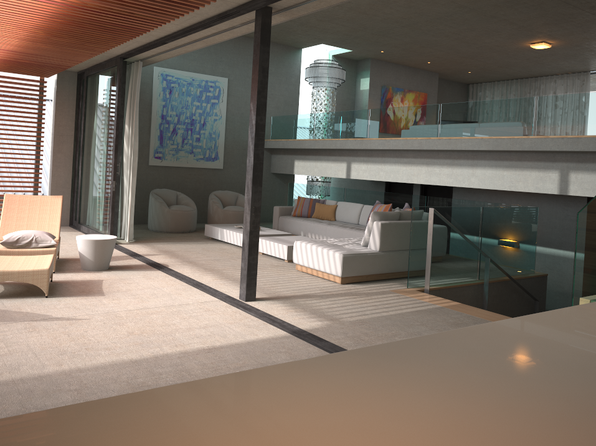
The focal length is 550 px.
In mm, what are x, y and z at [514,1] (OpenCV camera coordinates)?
(3561, -3641, 8760)

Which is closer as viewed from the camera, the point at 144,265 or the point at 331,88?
the point at 144,265

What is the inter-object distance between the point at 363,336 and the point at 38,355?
245 cm

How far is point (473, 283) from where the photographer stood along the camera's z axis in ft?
23.6

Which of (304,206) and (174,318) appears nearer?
(174,318)

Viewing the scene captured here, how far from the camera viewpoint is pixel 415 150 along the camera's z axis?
31.0 ft

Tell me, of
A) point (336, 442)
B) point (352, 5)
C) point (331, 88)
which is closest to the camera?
point (336, 442)

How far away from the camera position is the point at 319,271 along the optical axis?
22.8ft

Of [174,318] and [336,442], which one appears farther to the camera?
[174,318]

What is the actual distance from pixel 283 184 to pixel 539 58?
22.4 ft

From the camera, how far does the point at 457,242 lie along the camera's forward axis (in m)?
7.12

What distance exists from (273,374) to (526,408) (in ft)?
1.74

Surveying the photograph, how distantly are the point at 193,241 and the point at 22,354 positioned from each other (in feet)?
18.4

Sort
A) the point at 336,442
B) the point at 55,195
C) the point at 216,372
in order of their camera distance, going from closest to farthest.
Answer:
1. the point at 336,442
2. the point at 216,372
3. the point at 55,195

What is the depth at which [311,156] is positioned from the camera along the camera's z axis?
11847 millimetres

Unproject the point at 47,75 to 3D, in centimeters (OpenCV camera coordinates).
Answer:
(-455, -267, 976)

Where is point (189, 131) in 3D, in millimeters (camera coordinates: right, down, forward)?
(-2357, -1976, 11769)

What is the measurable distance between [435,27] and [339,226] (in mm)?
4619

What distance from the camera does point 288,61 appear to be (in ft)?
42.9

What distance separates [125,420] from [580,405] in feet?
3.00

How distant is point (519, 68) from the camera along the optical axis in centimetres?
1419

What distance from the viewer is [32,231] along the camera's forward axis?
6534mm

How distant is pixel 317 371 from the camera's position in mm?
1295
